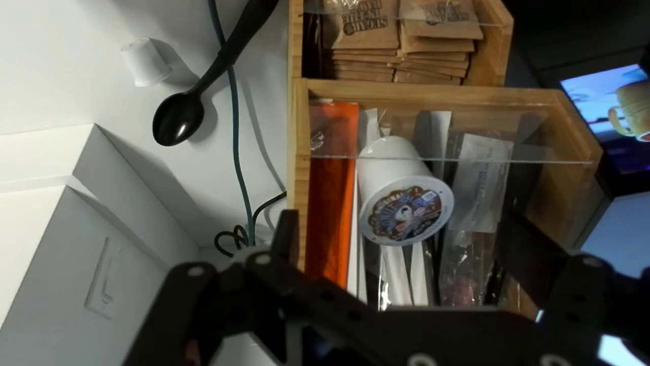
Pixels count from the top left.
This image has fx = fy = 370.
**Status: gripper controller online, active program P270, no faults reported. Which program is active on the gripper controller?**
P270

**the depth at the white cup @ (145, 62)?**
18.2 inches.

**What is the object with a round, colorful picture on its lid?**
It is a white cup-shaped pod with a printed lid.

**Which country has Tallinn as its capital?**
Estonia

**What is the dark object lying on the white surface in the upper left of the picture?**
It is a black spoon.

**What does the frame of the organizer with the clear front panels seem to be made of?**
It seems to be made of wood.

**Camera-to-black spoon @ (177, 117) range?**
21.4 inches.

